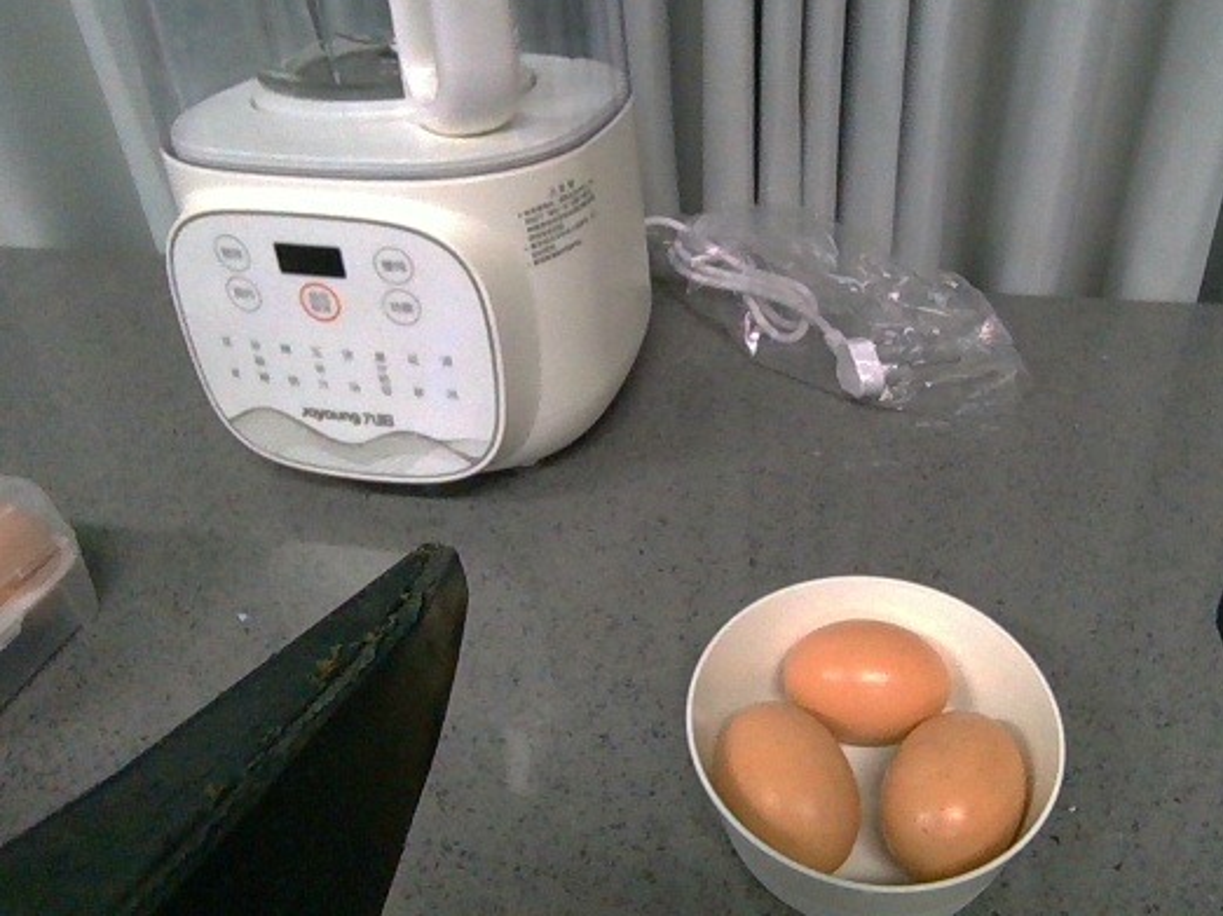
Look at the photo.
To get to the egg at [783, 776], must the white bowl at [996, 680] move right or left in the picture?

Left

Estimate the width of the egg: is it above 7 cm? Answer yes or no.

No

